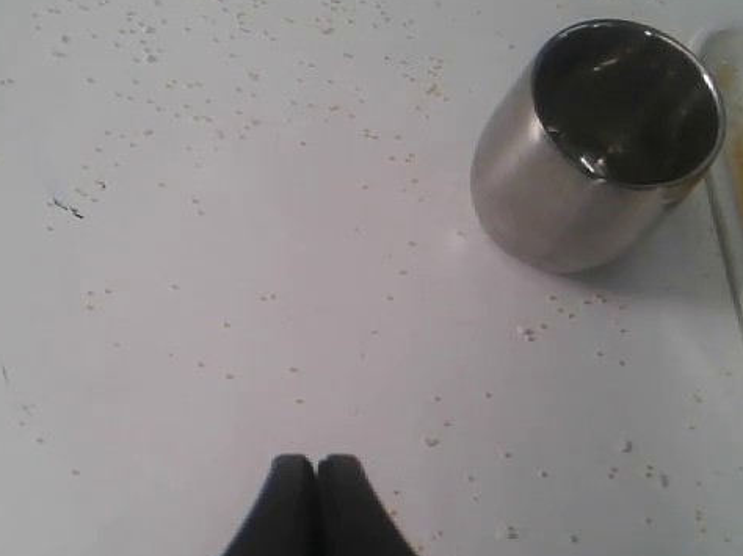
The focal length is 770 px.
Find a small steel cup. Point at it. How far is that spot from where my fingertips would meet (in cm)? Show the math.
Where the fingertips would meet: pixel (314, 512), depth ≈ 12.0 cm
Small steel cup: pixel (607, 130), depth ≈ 29.6 cm
Forward = object depth - fingertip depth = 29.6 - 12.0 = 17.6 cm
Right of the fingertips ≈ 11.4 cm
Down from the fingertips ≈ -9.9 cm
Total distance = √(forward² + right² + down²) = √(17.6² + 11.4² + (-9.9)²) = 23.2 cm
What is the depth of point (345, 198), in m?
0.315
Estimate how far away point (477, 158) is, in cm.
30.4
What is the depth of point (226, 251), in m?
0.300
